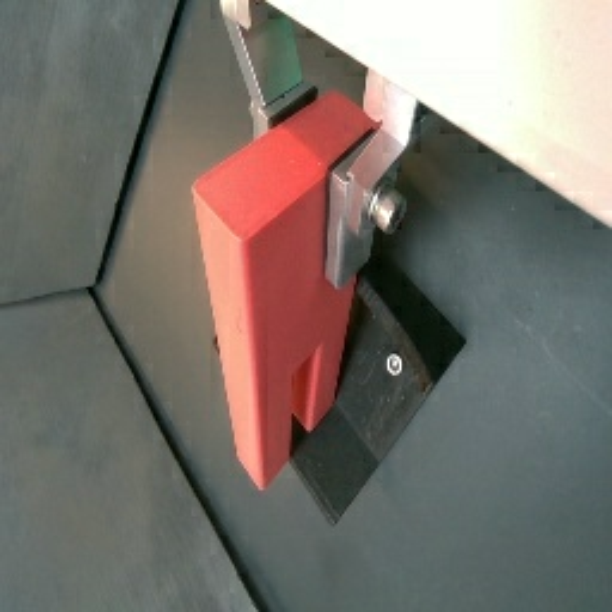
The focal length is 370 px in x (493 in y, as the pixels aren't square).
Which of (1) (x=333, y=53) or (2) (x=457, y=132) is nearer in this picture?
(2) (x=457, y=132)

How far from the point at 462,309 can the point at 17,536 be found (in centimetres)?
37.9

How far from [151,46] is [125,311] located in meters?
0.188

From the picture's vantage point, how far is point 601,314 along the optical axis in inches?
6.82

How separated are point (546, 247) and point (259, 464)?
167 mm

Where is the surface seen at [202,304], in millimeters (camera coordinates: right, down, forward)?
(-82, -1, 316)

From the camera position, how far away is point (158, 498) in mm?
325

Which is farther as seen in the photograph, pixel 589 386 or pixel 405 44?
pixel 589 386

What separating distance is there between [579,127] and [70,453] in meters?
0.399

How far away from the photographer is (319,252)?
0.440 feet

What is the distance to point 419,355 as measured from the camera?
15.3 cm

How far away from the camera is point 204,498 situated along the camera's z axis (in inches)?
13.07

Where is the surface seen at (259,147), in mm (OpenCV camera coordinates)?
(-13, -39, 121)

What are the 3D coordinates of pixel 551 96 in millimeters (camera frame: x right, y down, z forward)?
(42, -26, 62)

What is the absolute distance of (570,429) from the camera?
0.183 m

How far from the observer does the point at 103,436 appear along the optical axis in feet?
1.134

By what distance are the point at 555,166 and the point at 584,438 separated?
0.162m

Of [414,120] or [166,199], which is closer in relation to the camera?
[414,120]

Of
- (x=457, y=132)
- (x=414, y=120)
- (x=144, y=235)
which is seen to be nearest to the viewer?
(x=414, y=120)

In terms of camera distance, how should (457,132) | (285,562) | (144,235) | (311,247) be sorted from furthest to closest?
(144,235)
(285,562)
(457,132)
(311,247)

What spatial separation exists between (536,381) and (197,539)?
26.8 centimetres

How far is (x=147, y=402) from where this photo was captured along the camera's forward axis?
1.179ft

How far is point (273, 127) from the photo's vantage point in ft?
0.417
